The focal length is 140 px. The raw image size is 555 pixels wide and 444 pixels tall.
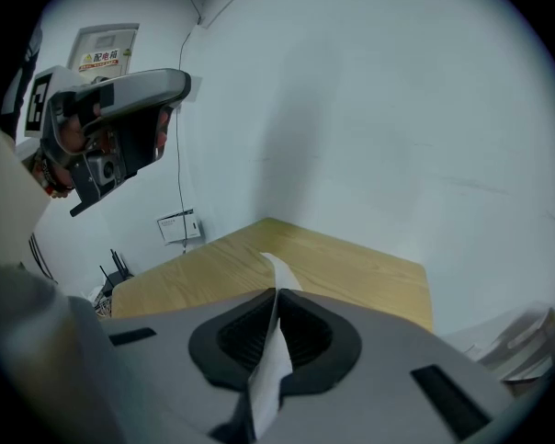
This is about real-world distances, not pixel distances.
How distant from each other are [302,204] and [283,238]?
0.475 ft

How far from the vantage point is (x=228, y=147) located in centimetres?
66.5

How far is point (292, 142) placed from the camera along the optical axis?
0.439 m

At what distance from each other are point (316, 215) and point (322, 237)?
0.080 metres

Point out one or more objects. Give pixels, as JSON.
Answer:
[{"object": "white page", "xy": [270, 370]}]

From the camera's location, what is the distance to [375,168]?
313 millimetres

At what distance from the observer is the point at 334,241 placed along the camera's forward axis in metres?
0.443

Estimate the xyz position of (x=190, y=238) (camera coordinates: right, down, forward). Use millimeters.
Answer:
(-743, 145, 1082)

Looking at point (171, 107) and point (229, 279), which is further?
point (229, 279)

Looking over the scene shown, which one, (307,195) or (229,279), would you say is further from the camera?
(307,195)

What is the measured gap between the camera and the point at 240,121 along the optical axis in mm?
552

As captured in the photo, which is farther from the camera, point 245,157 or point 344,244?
point 245,157

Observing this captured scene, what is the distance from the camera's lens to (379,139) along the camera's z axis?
0.277 m

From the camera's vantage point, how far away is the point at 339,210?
42.2 cm

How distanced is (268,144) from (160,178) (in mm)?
886

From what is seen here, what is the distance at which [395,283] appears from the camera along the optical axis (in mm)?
258

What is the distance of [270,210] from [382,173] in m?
0.449

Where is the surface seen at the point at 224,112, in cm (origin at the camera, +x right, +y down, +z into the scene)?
(-28.1, -57.5, 59.3)
